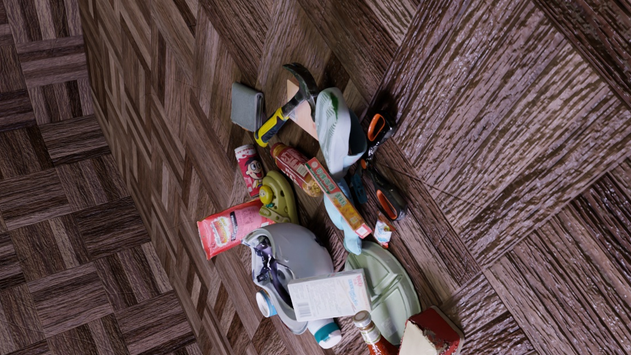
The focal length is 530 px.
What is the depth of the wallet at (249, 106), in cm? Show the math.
Endpoints: (247, 86), (247, 130)
Actual size ≈ 10.9 cm
Size in pixels = 130 - 86 = 44 px
Depth = focal length · actual size / size in pixels = 530 · 10.9 / 44 = 131.3 cm
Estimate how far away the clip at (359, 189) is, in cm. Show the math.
Endpoints: (355, 170), (363, 204)
Actual size ≈ 6.3 cm
Size in pixels = √((363 - 355)² + (204 - 170)²) = 35 px
Depth = focal length · actual size / size in pixels = 530 · 6.3 / 35 = 95.4 cm
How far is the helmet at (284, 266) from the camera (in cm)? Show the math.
Endpoints: (242, 240), (305, 329)
Actual size ≈ 24.8 cm
Size in pixels = √((305 - 242)² + (329 - 240)²) = 109 px
Depth = focal length · actual size / size in pixels = 530 · 24.8 / 109 = 120.6 cm
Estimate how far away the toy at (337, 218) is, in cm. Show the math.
Endpoints: (336, 179), (358, 255)
Actual size ≈ 15.5 cm
Size in pixels = √((358 - 336)² + (255 - 179)²) = 79 px
Depth = focal length · actual size / size in pixels = 530 · 15.5 / 79 = 104.0 cm
